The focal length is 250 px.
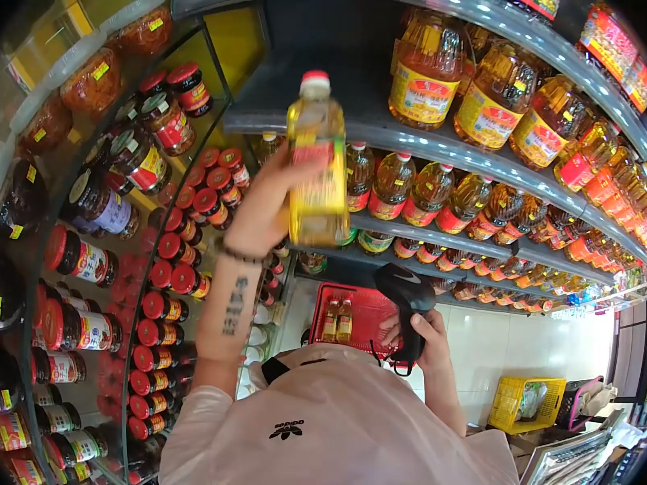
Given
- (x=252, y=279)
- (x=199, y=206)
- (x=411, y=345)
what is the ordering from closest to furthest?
(x=252, y=279) < (x=411, y=345) < (x=199, y=206)

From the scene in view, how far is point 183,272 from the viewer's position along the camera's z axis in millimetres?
489

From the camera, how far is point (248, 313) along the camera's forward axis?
344mm

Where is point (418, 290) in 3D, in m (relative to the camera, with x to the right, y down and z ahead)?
(0.138, 0.068, 0.336)

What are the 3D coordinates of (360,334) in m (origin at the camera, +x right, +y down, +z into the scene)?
(0.205, 0.507, 1.292)

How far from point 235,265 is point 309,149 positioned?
156 millimetres

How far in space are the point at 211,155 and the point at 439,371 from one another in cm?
72.9

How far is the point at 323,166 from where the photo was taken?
24.2cm

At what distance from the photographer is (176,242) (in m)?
0.524

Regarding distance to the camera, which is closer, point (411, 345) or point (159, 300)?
point (411, 345)

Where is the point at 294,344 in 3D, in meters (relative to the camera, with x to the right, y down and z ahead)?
(-0.207, 0.722, 1.655)

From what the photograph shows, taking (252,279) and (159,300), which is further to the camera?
(159,300)

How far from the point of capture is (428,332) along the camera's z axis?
327 millimetres

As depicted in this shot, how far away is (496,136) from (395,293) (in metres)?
0.343

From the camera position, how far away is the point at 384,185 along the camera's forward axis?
24.58 inches

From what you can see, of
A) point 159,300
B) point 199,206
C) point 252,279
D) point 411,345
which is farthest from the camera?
point 199,206

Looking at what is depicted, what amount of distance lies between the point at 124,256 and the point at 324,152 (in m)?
0.616

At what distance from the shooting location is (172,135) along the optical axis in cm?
33.9

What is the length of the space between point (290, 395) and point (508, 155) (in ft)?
2.123

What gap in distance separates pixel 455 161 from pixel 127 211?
0.662 meters

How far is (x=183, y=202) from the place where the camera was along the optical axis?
56.0 centimetres

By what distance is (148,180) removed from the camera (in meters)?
0.328
